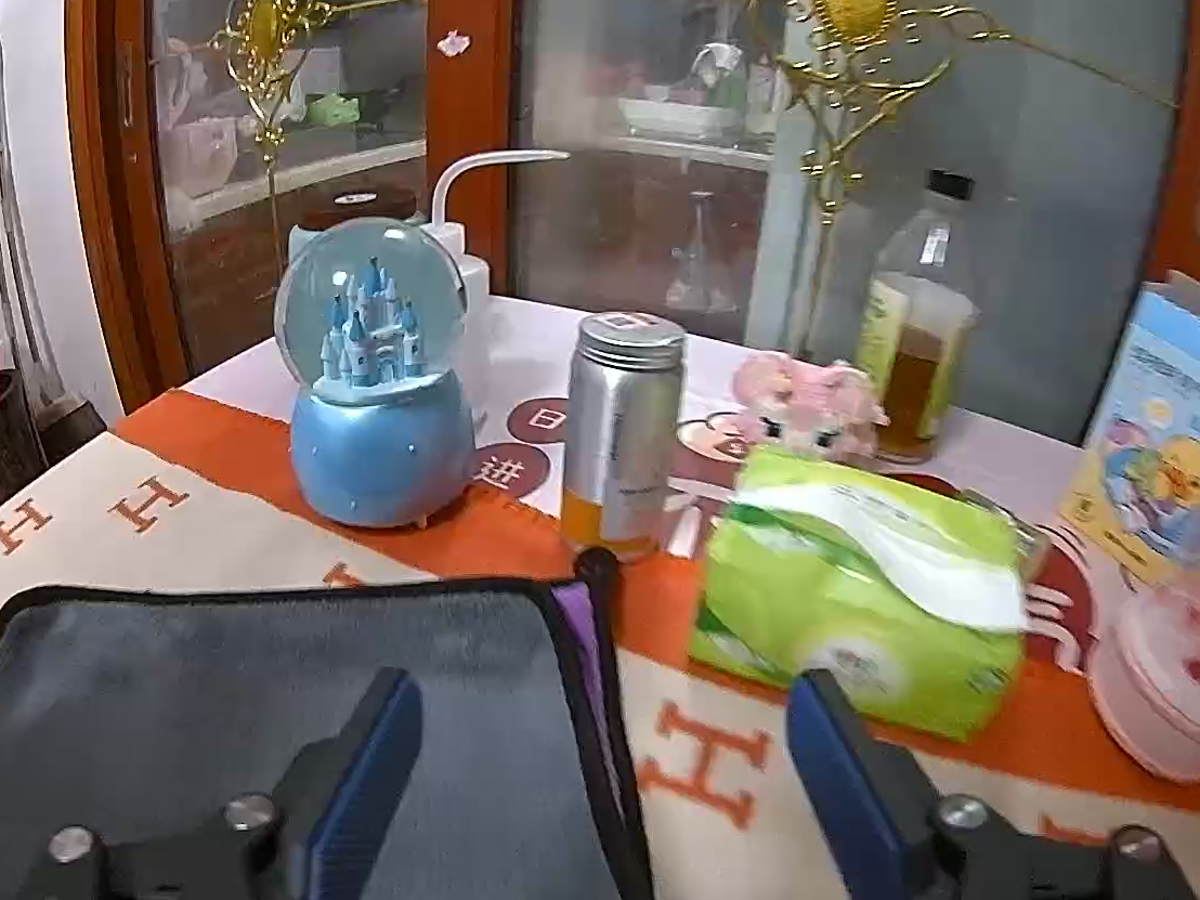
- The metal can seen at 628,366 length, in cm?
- Roughly 11.2 cm.
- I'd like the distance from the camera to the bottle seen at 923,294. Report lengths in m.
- It's roughly 0.367 m from the lens.
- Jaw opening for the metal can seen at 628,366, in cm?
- Looks like 5.1 cm.
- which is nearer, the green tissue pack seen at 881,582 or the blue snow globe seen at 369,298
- The green tissue pack is the nearer one.
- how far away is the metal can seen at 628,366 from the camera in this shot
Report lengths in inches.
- I'd estimate 11.0 in.
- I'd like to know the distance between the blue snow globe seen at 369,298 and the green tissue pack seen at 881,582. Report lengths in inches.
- I get 10.2 in.
